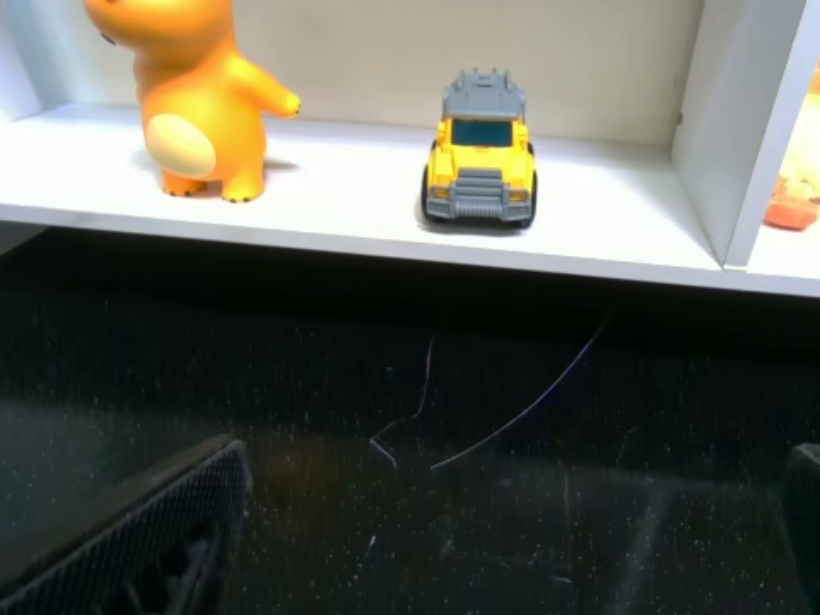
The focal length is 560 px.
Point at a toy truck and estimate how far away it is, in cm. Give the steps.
Location: (479, 171)
Edges: (433, 143), (532, 151)
Span in the image = √((532 − 433)² + (151 − 143)²) = 99 px
Physical span ≈ 5.3 cm
Depth = focal length × physical span / span in the image = 560 × 5.3 / 99 = 30.0 cm
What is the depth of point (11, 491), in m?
0.270
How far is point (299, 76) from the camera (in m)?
0.451
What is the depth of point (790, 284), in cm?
29.3
